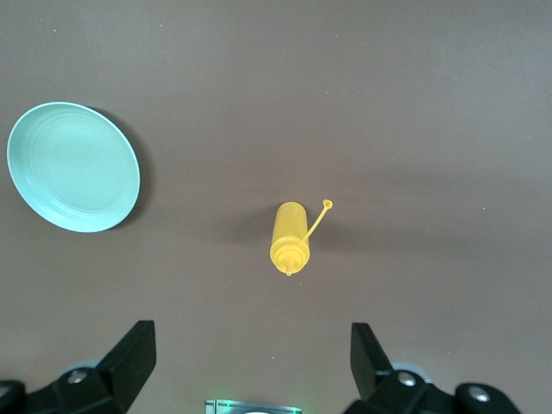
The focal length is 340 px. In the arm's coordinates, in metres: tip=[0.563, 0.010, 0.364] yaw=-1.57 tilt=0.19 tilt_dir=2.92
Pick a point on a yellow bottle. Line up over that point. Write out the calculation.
Yellow bottle: at (290, 252)
Where the gripper would land: (278, 175)
Offset right in the image ≈ 0.017 m
Offset up in the image ≈ -0.056 m
Image right, in the arm's axes = (cos(yaw), sin(yaw)) = (cos(-1.57), sin(-1.57)) = (0.001, -1.000)
Image up, in the arm's axes = (-sin(yaw), cos(yaw)) = (1.000, 0.001)
Move = offset right × image right + offset up × image up = 0.017 × (0.001, -1.000) + (-0.056) × (1.000, 0.001) = (-0.056, -0.017) m
New position = tip + move = (0.563, 0.010) + (-0.056, -0.017) = (0.507, -0.007) m
Distance to move = √((-0.056)² + (-0.017)²) = 0.059 m
Lined up to begin with (within 0.02 m)? 0.059 ≥ 0.02, so no
